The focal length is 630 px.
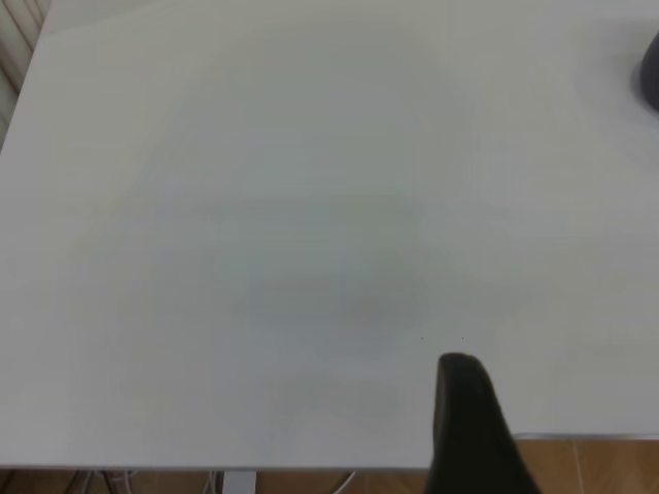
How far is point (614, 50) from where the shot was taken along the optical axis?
2.067 feet

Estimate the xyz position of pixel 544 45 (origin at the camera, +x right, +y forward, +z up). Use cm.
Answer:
(20.8, 63.7, 20.9)

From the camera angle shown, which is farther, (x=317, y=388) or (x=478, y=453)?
(x=317, y=388)

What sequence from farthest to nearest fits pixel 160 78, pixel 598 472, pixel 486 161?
pixel 598 472
pixel 160 78
pixel 486 161

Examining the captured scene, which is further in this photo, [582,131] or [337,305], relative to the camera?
[582,131]

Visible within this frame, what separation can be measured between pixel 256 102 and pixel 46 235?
0.747ft

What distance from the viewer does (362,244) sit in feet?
1.76

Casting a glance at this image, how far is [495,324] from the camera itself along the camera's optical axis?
0.49 metres

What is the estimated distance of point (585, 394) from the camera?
46.6cm

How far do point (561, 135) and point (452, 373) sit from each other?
1.709 ft

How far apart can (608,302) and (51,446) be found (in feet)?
1.43

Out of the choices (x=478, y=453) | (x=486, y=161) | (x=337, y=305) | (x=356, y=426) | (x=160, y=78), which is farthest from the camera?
(x=160, y=78)

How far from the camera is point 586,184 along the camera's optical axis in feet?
1.82

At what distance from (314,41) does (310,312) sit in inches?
11.95

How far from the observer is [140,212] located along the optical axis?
56.1 centimetres

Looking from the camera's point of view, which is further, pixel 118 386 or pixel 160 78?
pixel 160 78

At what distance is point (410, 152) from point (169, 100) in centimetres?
24.3

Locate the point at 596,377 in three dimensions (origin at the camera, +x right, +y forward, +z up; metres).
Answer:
(0.193, 0.472, -0.091)

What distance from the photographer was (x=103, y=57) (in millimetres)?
654

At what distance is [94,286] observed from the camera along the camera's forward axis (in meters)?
0.53

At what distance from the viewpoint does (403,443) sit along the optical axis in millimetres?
455

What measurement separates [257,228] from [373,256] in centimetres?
10.4

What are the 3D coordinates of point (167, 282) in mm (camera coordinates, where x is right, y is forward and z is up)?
(-141, 526, -23)
